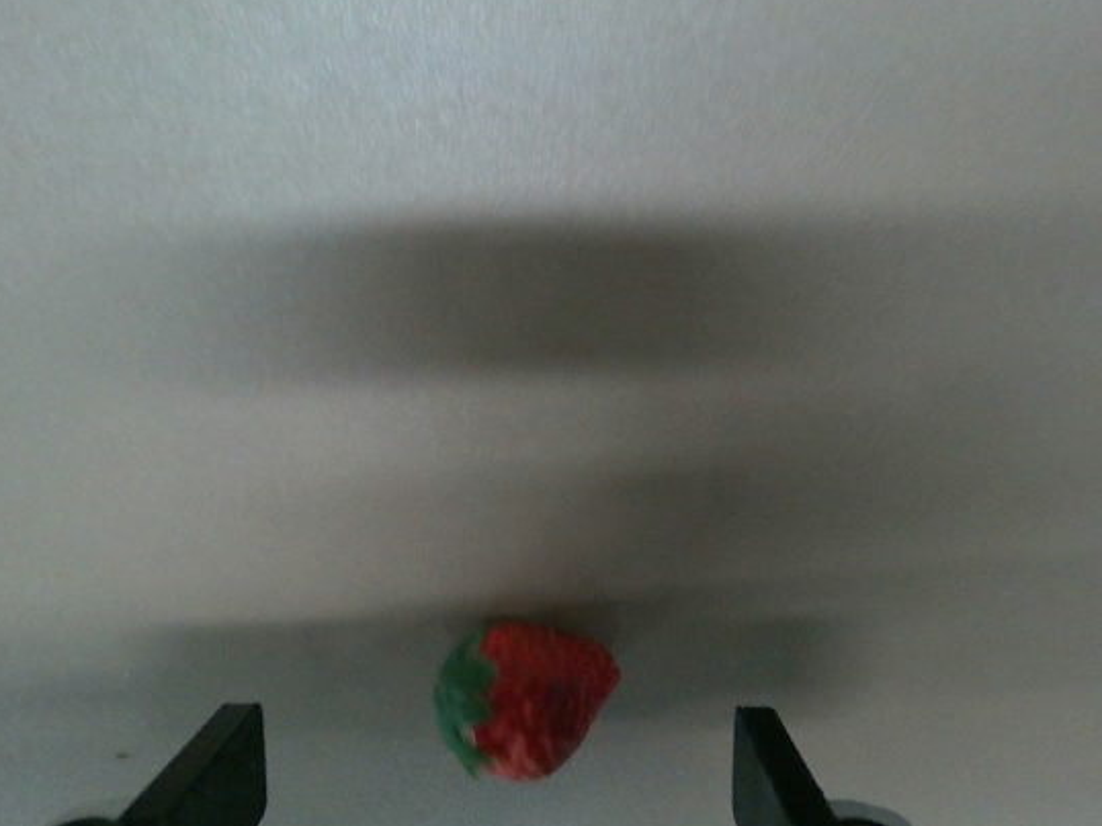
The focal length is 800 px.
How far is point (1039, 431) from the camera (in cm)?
16.7
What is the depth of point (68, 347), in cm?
15.3
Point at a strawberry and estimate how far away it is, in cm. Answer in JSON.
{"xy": [525, 689], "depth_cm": 16.0}
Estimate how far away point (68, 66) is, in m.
0.138
